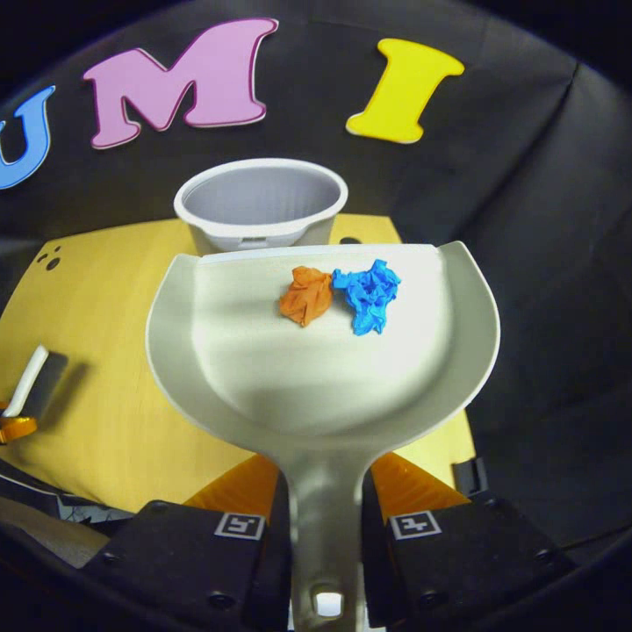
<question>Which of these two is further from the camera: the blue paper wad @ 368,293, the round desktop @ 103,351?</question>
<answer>round desktop</answer>
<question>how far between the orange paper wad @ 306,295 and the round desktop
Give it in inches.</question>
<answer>17</answer>
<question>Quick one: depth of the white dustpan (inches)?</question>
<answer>7</answer>
